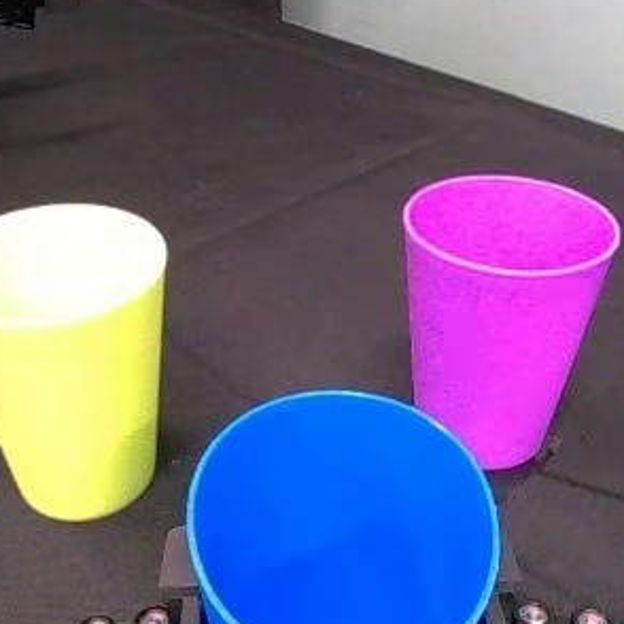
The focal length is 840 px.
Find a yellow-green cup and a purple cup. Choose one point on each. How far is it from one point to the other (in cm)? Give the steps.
Yellow-green cup: pixel (52, 353), depth ≈ 20.9 cm
Purple cup: pixel (510, 308), depth ≈ 23.0 cm
Gap in the image plane ≈ 12.1 cm
Depth gap = 23.0 − 20.9 = 2.1 cm
Distance = √(gap in the image plane² + depth gap²) = √(12.1² + 2.1²) = 12.3 cm
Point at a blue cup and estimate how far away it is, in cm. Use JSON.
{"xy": [342, 565], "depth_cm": 18.7}
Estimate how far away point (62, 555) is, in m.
0.25
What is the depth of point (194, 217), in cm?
42.0
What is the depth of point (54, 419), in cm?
22.4
